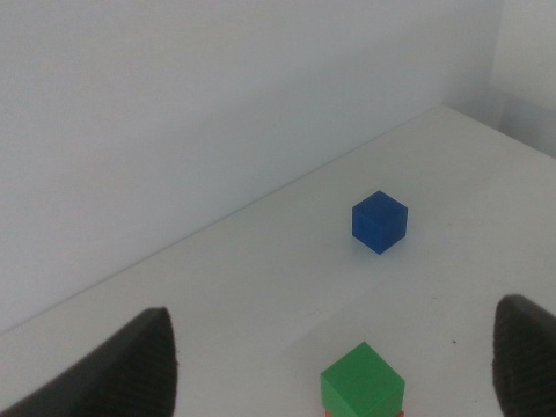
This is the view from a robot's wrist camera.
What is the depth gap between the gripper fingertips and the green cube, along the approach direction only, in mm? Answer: 250
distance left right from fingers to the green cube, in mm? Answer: right by 29
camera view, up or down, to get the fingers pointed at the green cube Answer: down
